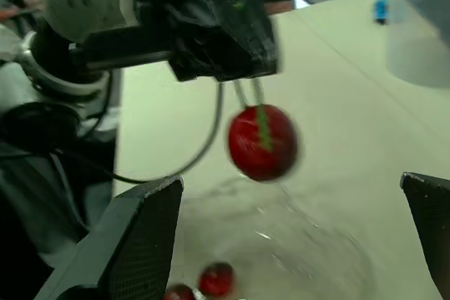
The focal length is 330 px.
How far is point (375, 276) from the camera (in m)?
0.26
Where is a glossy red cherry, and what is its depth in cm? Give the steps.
Pixel: (216, 282)
Opposite edges: (199, 279), (234, 279)
Size in pixels = 234 - 199 = 35 px
Physical size ≈ 2.9 cm
Depth = focal length * physical size / size in pixels = 330 * 2.9 / 35 = 27.3 cm
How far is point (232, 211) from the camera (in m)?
0.34
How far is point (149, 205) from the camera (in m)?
0.07
